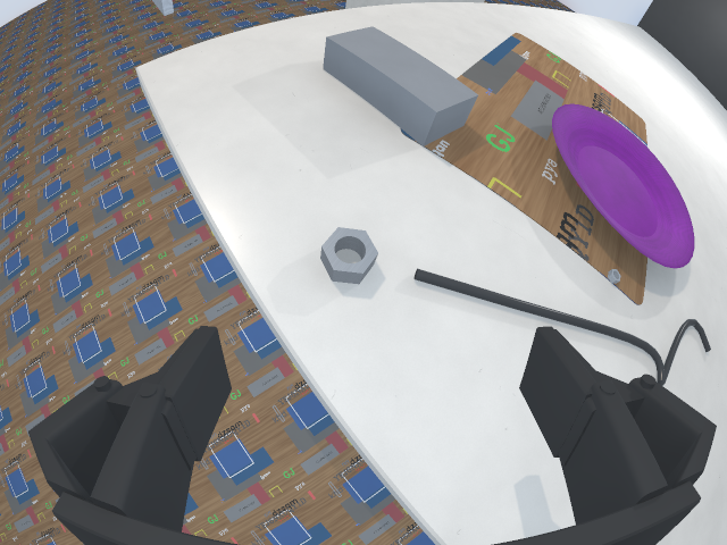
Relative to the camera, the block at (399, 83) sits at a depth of 22 cm.
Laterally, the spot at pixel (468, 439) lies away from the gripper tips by 5 cm to the right.
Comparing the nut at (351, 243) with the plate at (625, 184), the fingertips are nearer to the nut.
